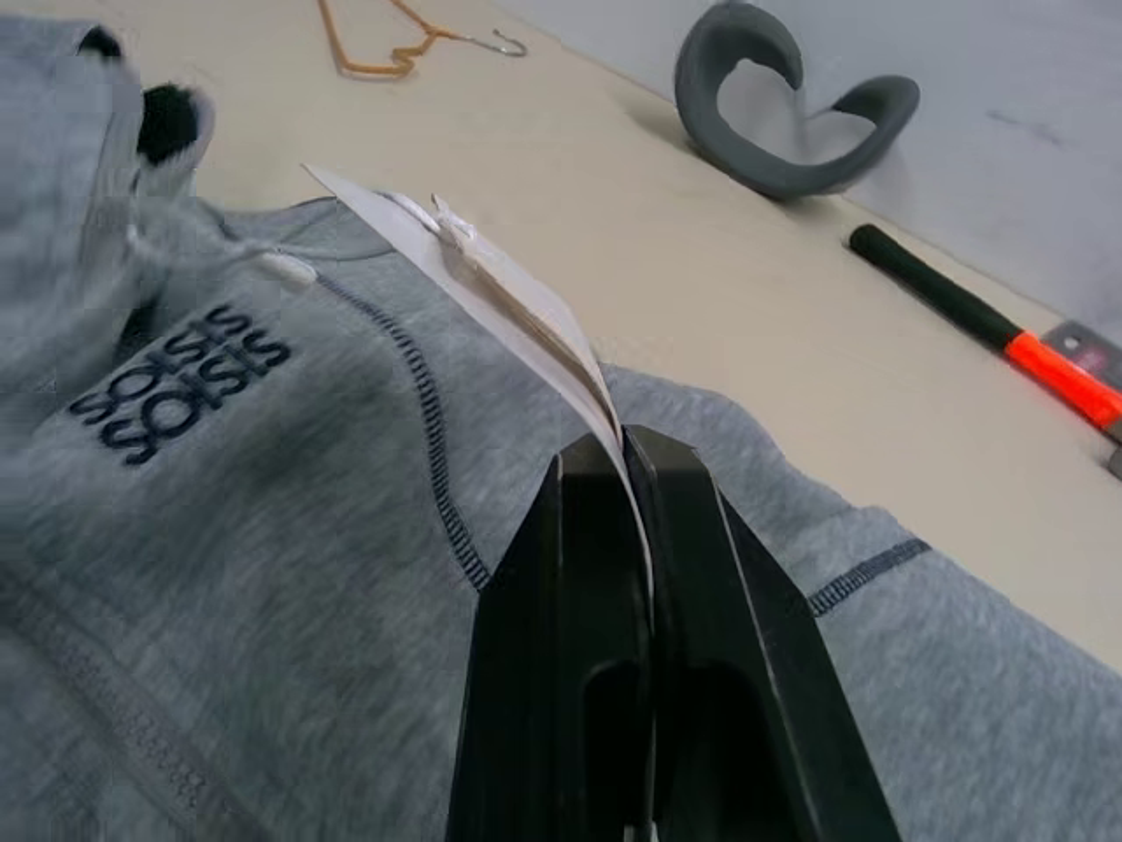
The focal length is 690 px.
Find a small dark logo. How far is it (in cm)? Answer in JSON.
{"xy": [213, 360], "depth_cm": 15.9}
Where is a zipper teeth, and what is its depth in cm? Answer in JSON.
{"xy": [146, 741], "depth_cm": 11.8}
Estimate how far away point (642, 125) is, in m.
0.521
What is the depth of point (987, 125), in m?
0.480
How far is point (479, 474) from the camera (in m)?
0.158
